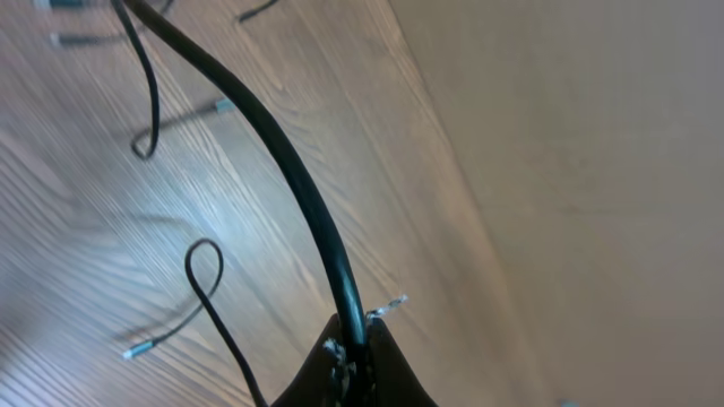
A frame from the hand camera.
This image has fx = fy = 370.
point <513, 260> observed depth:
81cm
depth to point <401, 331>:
67cm
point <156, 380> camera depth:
45cm
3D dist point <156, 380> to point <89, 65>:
37cm
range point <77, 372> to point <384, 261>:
44cm
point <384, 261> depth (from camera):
64cm
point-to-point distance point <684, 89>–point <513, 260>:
47cm
